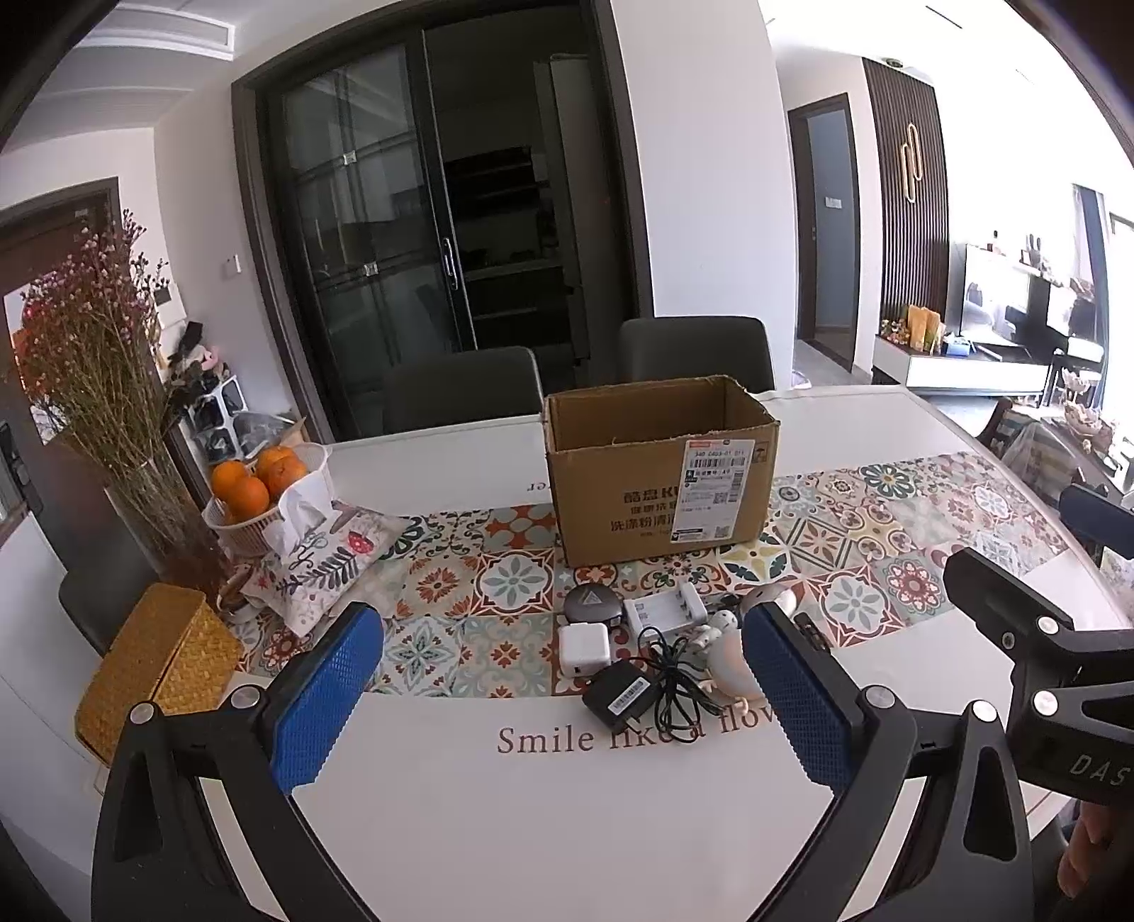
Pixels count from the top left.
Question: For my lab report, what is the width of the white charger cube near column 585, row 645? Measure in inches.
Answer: 2

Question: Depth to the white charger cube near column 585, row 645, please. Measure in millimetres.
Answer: 376

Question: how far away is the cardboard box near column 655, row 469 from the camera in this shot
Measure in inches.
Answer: 17

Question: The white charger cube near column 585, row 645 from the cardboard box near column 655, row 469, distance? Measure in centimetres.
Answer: 18

